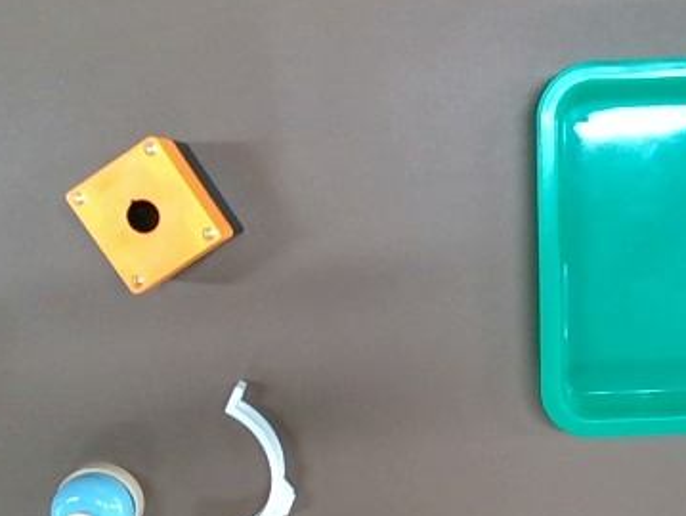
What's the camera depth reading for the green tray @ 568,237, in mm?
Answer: The camera is 528 mm from the green tray @ 568,237.
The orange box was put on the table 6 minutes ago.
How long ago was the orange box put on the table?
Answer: 6 minutes ago
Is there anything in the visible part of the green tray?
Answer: No, the part of it in view is empty.
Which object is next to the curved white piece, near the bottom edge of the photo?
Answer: the round blue-topped object
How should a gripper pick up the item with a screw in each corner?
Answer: Grip it across two opposite sides, with the jaws turned to match its angle.
